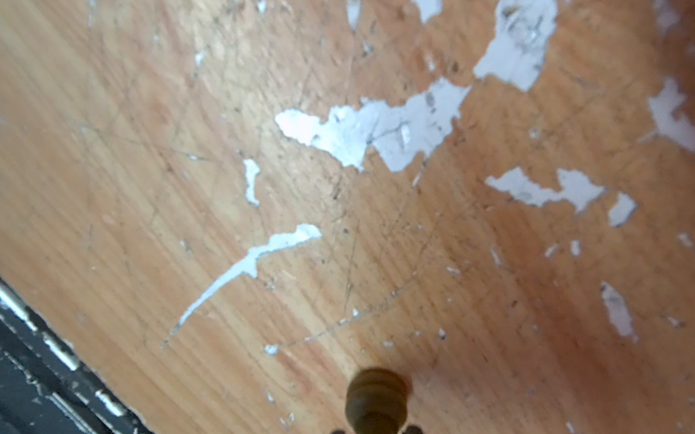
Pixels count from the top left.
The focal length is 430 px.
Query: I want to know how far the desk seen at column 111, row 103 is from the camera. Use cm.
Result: 9.8
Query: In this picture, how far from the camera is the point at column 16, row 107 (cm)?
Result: 10.4
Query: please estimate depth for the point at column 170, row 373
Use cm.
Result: 12.9
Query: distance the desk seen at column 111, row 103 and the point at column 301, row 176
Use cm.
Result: 4.5
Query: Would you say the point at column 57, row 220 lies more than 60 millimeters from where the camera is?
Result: yep
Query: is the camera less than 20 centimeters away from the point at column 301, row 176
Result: yep
